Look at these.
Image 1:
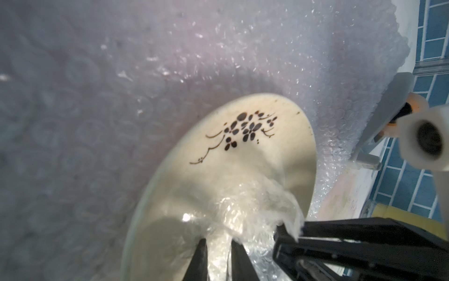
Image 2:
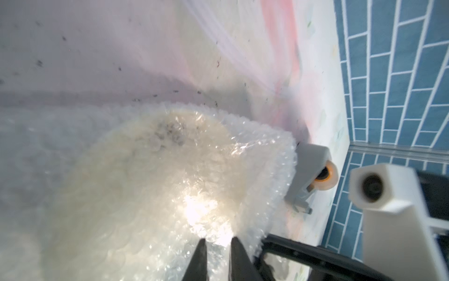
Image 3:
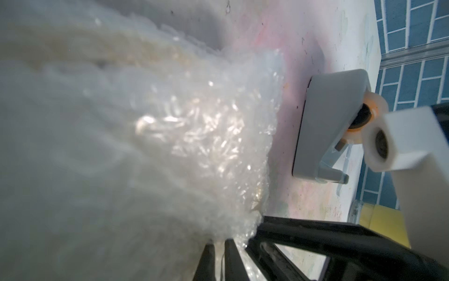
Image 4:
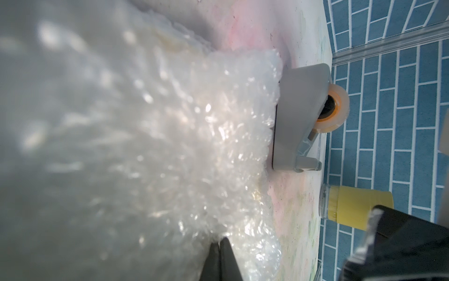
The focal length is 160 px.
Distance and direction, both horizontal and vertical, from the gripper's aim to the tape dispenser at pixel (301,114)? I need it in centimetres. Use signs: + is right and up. (8.9, 3.8)
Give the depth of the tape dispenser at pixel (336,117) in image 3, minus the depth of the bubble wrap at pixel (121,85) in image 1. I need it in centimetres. 9.8
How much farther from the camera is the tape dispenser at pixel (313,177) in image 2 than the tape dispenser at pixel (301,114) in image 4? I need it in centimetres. 8.3
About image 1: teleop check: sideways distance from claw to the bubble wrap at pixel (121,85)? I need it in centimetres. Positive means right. -3.8
